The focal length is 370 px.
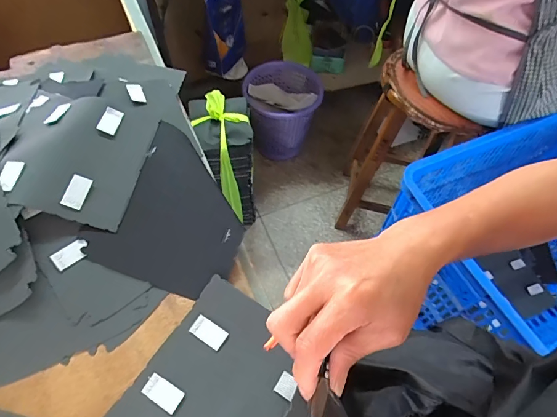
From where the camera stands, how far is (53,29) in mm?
1039

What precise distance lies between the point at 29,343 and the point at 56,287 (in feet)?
0.183

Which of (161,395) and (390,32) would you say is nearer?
(161,395)

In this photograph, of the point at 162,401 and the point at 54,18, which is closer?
the point at 162,401

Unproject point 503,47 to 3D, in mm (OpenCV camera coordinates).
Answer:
(394, -282, 653)

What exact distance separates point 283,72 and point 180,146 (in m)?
1.070

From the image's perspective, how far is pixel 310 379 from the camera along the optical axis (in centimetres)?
21.5

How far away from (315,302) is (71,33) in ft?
3.839

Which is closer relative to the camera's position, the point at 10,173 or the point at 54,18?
the point at 10,173

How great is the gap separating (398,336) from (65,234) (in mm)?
351

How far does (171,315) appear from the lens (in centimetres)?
38.8

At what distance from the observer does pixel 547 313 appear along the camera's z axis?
0.852 m

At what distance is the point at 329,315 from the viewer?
210mm

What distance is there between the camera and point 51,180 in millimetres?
405

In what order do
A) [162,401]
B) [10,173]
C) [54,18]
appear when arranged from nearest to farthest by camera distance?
[162,401] < [10,173] < [54,18]

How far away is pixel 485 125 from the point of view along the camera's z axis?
79.5 centimetres

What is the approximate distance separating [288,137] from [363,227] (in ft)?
1.436

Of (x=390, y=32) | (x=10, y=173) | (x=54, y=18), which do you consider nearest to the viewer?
(x=10, y=173)

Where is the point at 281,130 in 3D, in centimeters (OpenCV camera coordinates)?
(1.0, -28.8, 137.0)

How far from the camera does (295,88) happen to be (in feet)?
4.905

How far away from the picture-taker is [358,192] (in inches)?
45.52

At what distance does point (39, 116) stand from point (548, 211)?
0.563 meters

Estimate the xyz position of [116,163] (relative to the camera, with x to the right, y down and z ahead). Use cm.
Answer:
(-19.3, -5.4, 44.3)
